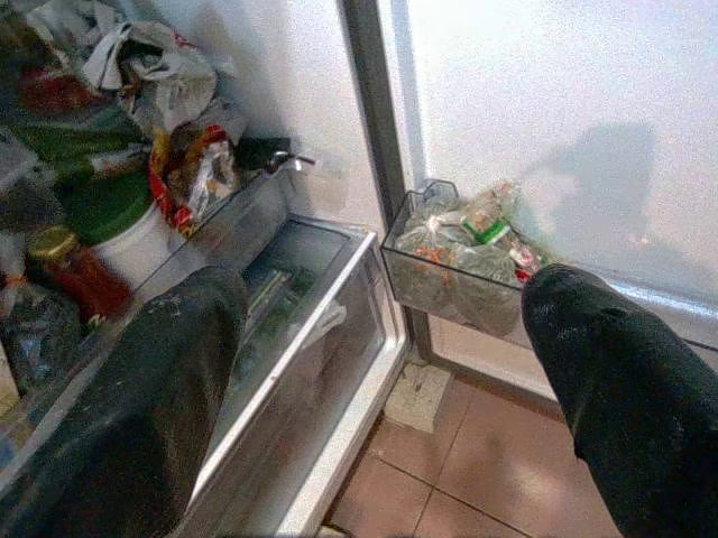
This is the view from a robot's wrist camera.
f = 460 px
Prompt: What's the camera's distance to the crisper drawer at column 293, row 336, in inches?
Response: approximately 21.9 in

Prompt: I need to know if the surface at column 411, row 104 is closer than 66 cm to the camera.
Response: yes

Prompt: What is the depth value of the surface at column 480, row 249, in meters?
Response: approximately 0.447 m

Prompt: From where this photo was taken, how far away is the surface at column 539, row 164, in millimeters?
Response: approximately 426 mm

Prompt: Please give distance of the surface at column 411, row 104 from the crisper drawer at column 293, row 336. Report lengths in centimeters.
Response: approximately 29.7 cm

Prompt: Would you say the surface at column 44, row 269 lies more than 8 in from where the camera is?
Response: yes

